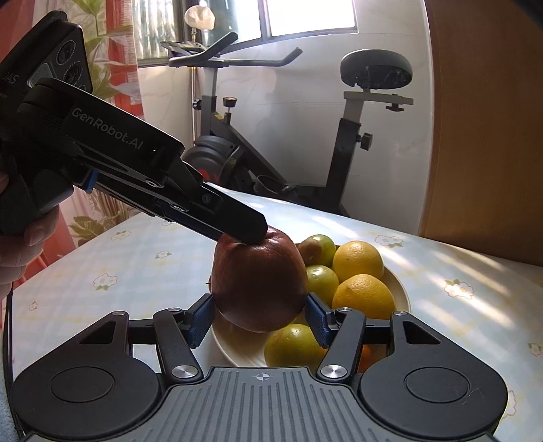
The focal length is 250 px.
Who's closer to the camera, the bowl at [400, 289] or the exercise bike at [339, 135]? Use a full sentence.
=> Between the bowl at [400, 289] and the exercise bike at [339, 135], the one more in the foreground is the bowl.
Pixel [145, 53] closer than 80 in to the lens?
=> yes
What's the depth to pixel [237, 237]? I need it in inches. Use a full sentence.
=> The range from the camera to pixel [237, 237] is 4.5 in.
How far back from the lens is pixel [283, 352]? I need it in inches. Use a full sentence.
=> Along the camera's viewing axis, pixel [283, 352] is 6.7 in out.
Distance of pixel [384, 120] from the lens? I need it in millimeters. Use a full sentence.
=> From where the picture was taken, pixel [384, 120] is about 810 mm away.
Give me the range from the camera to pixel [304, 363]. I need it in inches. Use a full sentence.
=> The estimated depth of pixel [304, 363] from the camera is 6.4 in.
